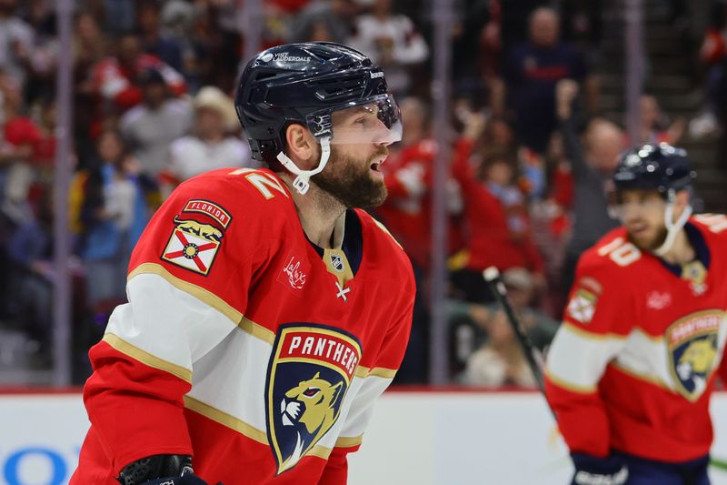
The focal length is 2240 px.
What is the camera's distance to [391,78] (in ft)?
34.0

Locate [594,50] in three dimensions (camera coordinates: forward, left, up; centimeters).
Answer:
(1039, -107, 89)

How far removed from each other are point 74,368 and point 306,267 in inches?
240

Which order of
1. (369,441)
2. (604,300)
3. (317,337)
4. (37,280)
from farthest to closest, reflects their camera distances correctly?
(37,280), (369,441), (604,300), (317,337)

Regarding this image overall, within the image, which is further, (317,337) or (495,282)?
(495,282)

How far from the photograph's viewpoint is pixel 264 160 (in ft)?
12.4

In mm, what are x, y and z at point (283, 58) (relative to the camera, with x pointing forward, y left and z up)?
(3631, 129, 297)

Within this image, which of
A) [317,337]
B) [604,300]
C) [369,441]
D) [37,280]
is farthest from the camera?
[37,280]

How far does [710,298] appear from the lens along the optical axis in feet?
20.9

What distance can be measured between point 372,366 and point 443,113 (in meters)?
6.22

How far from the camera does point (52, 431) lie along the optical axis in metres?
7.28

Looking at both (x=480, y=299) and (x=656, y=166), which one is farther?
(x=480, y=299)

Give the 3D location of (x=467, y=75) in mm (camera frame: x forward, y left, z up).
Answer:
(10250, -476, 761)

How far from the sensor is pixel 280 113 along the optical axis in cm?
362

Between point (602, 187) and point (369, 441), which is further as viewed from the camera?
point (602, 187)

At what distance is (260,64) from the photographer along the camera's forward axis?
11.9 feet

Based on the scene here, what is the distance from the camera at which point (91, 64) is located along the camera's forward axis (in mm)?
10062

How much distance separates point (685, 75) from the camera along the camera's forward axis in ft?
35.9

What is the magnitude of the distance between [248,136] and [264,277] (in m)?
0.42

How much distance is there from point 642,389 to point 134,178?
4.02m

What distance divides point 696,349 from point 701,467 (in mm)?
341

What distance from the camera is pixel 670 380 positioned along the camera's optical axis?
6.29 metres

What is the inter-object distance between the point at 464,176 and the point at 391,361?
19.5 ft
